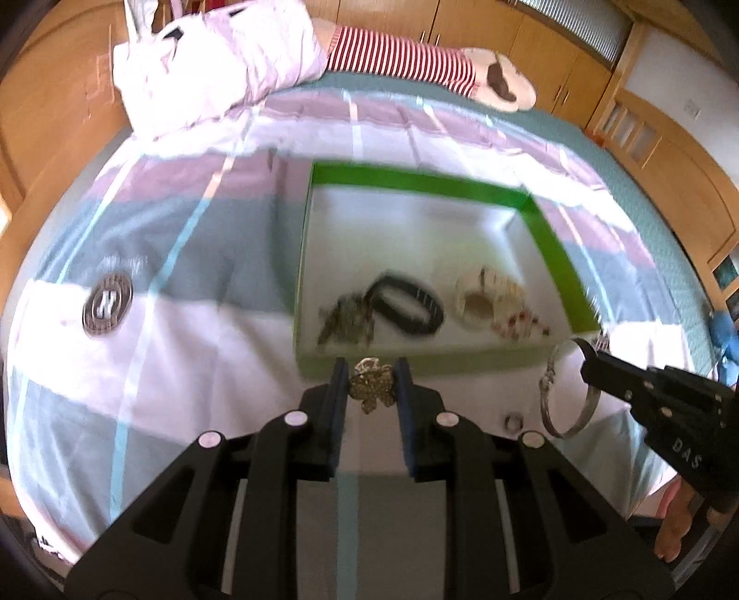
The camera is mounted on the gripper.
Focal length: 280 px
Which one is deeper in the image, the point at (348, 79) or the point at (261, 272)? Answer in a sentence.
The farther one is the point at (348, 79).

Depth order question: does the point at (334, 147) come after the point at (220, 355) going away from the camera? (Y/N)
Y.

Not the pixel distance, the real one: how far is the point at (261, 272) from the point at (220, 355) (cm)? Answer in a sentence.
It comes to 9.3cm.

